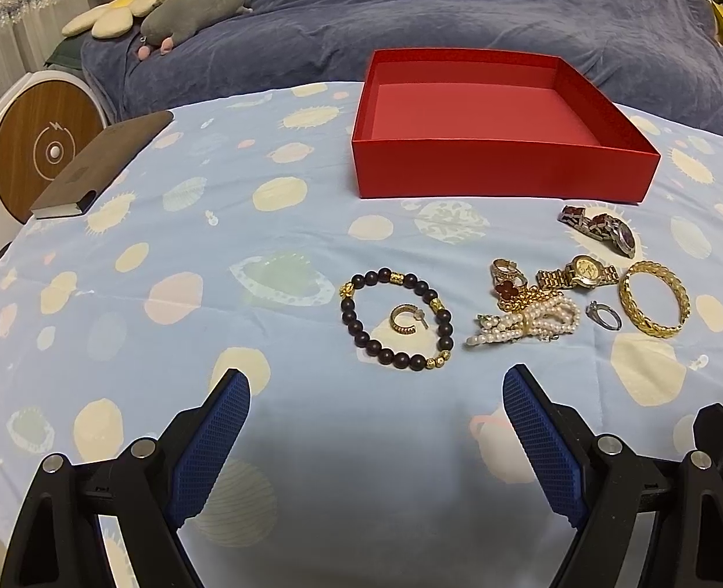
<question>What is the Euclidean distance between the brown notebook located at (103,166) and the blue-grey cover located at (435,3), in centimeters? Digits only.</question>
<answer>92.1</answer>
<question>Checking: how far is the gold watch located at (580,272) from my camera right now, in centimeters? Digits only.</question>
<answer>18.6</answer>
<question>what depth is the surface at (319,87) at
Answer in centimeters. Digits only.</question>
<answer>41.5</answer>
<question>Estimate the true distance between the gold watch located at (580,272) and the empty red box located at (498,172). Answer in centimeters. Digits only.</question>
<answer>9.1</answer>
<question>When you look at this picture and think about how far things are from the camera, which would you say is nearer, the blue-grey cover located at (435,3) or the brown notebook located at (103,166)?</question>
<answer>brown notebook</answer>
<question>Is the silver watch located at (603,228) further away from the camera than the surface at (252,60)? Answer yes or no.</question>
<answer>no</answer>
